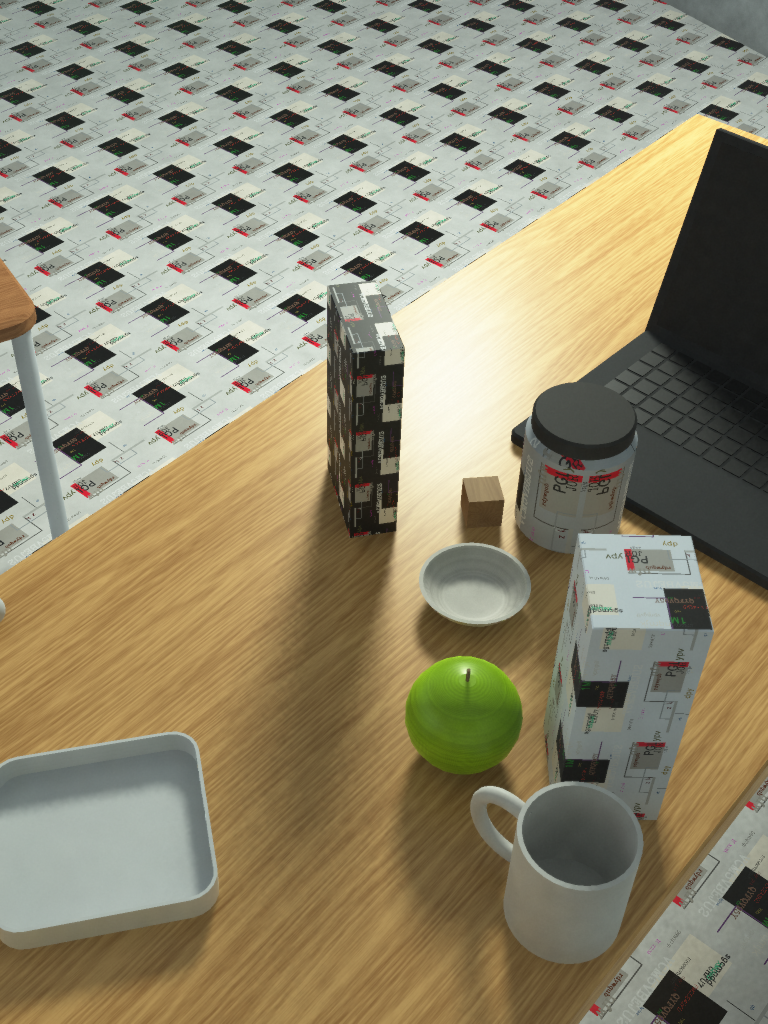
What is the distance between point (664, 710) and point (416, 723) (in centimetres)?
15.9

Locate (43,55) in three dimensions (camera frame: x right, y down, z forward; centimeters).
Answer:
(-87.7, -117.6, 335.0)

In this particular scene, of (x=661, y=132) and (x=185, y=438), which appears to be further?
(x=661, y=132)

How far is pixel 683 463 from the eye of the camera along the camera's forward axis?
1067 millimetres

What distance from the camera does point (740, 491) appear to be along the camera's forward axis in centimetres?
104.4

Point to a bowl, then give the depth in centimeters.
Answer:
(474, 584), 97.2 centimeters

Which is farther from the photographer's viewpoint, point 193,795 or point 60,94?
point 60,94

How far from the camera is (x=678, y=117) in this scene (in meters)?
3.197

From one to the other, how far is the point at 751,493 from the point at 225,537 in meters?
0.420

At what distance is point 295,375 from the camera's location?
94.52 inches

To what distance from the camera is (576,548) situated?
76.3cm

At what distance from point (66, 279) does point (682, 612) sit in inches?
83.53

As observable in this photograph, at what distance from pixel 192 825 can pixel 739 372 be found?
0.639 metres

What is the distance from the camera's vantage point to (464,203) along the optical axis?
2868mm

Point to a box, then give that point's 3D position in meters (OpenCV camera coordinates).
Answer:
(364, 406), at (-0.014, -0.075, 0.921)

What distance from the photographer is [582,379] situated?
45.09 inches

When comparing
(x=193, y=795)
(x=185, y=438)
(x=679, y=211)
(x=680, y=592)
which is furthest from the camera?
(x=185, y=438)

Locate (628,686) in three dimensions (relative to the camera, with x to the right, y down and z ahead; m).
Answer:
(0.139, 0.099, 0.738)

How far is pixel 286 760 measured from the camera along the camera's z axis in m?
0.856
